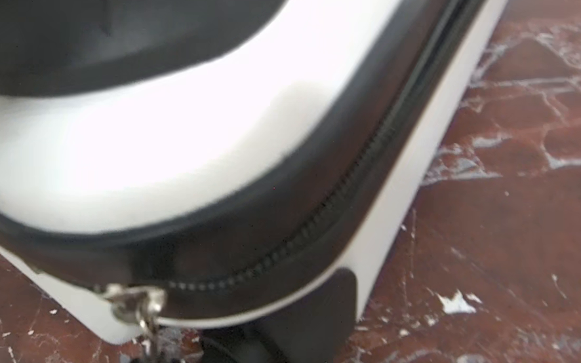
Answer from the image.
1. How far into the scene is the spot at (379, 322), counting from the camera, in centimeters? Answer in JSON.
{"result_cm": 22.1}
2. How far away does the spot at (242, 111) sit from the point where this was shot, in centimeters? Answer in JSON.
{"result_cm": 7.4}
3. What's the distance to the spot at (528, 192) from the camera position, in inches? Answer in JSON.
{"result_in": 10.2}
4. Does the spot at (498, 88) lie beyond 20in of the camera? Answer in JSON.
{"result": false}
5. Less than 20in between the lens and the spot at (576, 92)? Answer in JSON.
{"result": true}
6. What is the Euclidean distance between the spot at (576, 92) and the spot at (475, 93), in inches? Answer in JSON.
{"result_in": 1.8}
